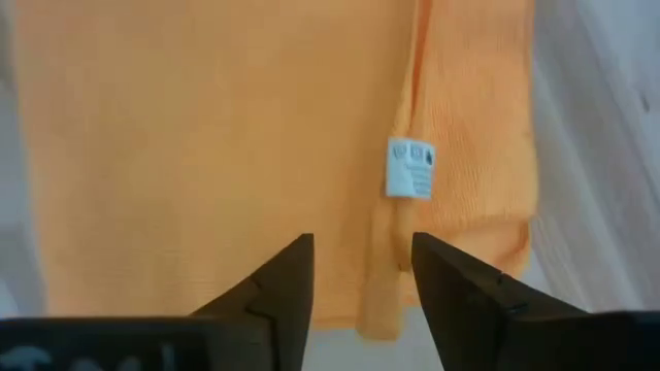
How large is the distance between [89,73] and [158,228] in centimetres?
7.0

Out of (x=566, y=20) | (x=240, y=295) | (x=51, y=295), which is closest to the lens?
(x=240, y=295)

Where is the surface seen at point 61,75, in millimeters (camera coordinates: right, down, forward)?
(-110, -46, 136)

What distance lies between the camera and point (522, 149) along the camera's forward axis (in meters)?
0.155

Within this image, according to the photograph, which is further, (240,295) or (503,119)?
(503,119)

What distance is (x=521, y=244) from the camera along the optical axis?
6.07 inches

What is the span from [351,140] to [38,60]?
132 millimetres

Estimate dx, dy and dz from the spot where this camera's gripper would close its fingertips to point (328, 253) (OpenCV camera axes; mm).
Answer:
(-11, 10, 34)

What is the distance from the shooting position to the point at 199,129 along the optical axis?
14.2cm

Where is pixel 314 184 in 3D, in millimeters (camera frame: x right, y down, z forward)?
(-7, -1, 143)

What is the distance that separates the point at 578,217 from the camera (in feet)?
0.554

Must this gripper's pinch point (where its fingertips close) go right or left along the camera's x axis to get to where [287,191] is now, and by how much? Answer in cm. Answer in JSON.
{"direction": "left", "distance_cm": 2.9}

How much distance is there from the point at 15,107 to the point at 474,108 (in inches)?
7.56

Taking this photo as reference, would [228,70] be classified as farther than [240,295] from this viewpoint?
Yes

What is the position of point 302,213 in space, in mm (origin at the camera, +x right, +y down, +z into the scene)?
(-12, 11, 142)

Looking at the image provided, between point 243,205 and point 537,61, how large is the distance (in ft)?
0.529

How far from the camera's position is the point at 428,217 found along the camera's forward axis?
0.140 m

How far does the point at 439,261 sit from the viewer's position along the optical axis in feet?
0.272

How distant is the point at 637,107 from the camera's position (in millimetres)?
176

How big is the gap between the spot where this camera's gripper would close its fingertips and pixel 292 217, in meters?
0.043

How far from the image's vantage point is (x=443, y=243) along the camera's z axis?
9.5 cm

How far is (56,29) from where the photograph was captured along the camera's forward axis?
136 millimetres

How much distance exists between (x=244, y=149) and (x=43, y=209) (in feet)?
0.275

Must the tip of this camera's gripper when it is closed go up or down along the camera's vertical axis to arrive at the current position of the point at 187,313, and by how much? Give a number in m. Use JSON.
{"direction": "down", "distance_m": 0.035}

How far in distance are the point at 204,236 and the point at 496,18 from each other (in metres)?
0.166

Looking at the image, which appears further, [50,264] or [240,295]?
[50,264]

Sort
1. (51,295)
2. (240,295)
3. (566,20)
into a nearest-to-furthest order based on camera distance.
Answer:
(240,295)
(51,295)
(566,20)
